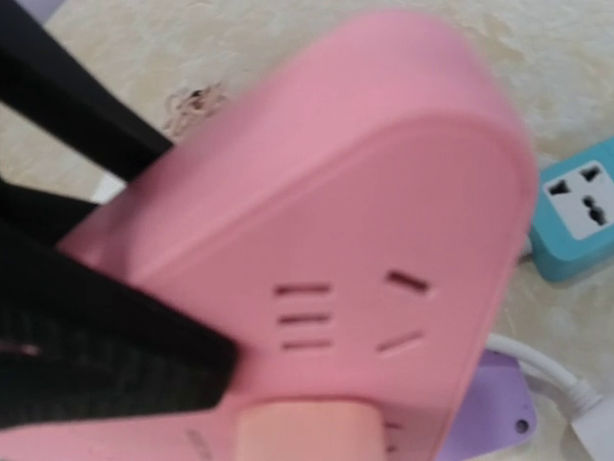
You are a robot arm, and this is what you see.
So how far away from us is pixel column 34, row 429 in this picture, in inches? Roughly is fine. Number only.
4
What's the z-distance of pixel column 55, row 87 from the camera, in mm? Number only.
77
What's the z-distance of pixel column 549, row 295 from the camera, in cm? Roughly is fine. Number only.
24
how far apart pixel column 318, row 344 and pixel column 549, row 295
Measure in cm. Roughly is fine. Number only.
21
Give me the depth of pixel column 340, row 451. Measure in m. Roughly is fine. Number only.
0.08
